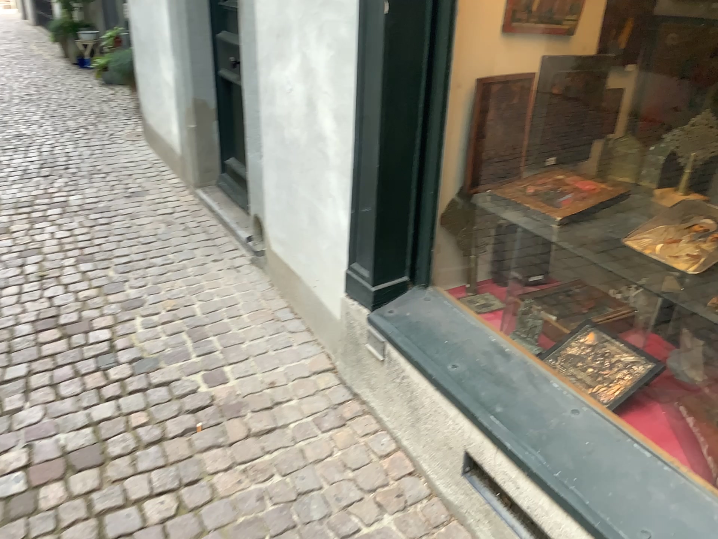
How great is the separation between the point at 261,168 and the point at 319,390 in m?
1.36

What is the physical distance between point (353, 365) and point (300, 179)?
2.71 feet

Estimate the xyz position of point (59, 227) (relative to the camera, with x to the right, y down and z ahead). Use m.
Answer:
(-1.81, -0.26, 3.68)

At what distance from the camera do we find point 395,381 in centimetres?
200

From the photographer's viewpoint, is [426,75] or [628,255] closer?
[628,255]

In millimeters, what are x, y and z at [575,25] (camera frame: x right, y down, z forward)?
(732, -806, 1972)

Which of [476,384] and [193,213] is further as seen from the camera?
[193,213]

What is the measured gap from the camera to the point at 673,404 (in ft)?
5.23

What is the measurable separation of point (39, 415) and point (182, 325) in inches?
27.6

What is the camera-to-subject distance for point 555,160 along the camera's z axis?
2133 millimetres

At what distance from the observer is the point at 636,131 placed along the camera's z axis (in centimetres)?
231

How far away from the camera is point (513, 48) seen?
6.23ft

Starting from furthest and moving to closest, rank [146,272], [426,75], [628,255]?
[146,272]
[426,75]
[628,255]

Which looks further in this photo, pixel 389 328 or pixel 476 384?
pixel 389 328

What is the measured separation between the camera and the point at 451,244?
212cm

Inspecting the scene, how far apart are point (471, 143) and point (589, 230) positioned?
0.50 metres

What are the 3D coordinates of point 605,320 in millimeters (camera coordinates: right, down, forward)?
(801, 159, 1896)

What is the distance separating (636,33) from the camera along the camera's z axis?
6.98 ft

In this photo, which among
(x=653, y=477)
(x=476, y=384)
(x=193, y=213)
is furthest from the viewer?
(x=193, y=213)

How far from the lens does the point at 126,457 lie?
1962 mm

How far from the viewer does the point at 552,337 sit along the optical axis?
1894 mm

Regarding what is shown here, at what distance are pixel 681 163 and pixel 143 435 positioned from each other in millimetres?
1805

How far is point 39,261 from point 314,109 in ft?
6.33
